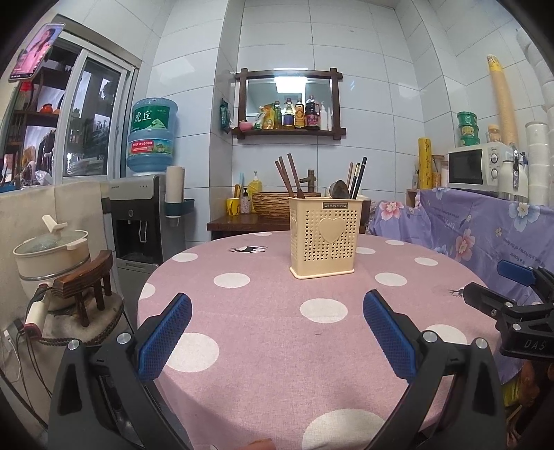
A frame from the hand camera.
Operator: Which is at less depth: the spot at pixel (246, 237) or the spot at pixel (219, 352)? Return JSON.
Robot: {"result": "spot at pixel (219, 352)"}
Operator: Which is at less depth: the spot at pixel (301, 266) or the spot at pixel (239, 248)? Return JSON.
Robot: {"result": "spot at pixel (301, 266)"}
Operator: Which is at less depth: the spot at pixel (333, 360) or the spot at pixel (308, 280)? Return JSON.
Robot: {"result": "spot at pixel (333, 360)"}
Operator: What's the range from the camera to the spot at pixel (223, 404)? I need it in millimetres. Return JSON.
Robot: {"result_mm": 134}
